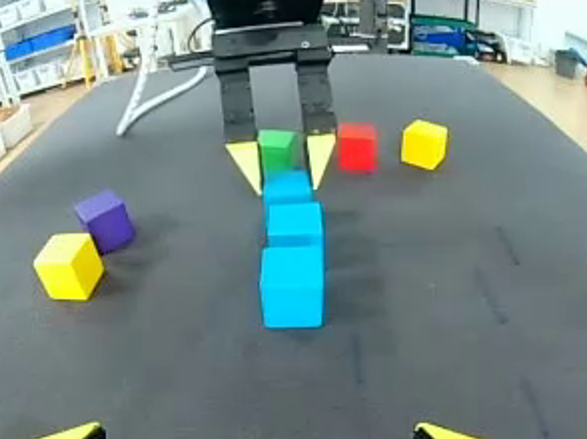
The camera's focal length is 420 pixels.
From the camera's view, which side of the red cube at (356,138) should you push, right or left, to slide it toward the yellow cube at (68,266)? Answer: right
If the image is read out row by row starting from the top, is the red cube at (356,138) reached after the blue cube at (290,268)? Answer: no
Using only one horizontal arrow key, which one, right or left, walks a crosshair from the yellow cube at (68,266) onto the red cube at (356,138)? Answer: right
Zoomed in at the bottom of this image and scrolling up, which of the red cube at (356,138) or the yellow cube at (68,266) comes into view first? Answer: the yellow cube
